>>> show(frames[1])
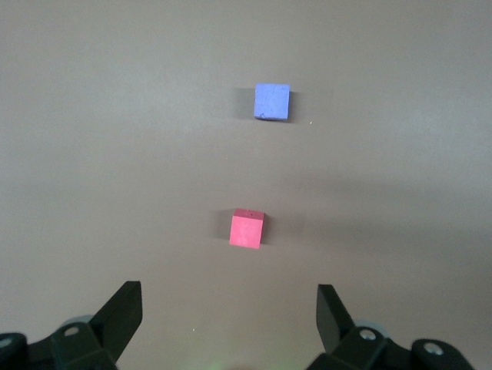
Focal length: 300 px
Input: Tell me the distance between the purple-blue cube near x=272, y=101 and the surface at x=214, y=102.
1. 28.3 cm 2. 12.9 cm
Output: 2
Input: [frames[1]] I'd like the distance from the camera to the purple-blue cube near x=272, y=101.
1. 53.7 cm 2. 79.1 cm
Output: 1
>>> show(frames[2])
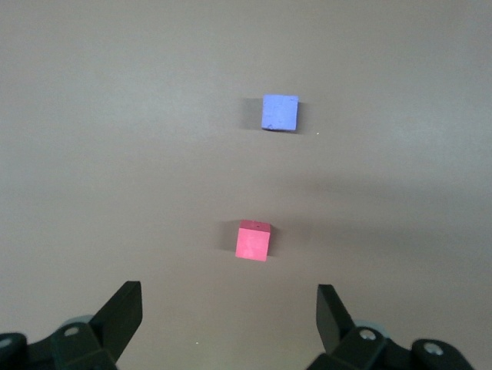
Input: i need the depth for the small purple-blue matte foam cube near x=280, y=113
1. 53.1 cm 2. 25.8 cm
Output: 1
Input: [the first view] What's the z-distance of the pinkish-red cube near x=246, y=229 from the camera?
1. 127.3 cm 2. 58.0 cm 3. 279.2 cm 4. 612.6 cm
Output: 2
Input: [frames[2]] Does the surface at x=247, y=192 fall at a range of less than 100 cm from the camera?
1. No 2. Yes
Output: 2
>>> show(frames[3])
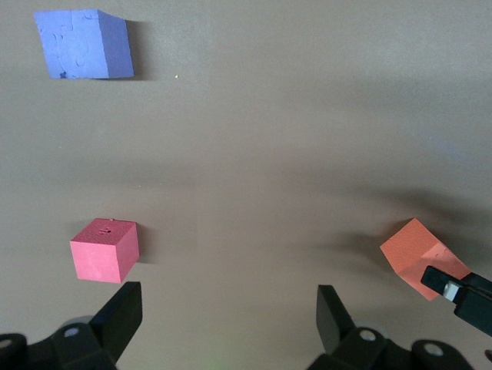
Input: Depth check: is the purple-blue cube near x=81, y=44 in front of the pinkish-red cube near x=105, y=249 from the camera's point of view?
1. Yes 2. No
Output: 1
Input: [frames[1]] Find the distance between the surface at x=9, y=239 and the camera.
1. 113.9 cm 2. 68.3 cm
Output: 2
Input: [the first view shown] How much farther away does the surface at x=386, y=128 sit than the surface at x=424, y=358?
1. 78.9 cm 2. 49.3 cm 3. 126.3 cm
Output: 2
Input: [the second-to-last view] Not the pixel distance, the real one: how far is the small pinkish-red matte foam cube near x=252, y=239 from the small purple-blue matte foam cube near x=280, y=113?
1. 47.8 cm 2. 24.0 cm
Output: 2
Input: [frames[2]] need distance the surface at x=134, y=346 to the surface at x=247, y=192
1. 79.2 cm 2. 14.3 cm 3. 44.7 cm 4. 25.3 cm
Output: 3
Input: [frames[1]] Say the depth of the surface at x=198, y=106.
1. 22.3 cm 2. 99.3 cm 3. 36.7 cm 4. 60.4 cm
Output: 4
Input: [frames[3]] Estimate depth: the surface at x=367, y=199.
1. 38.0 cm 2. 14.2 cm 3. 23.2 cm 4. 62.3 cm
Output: 1
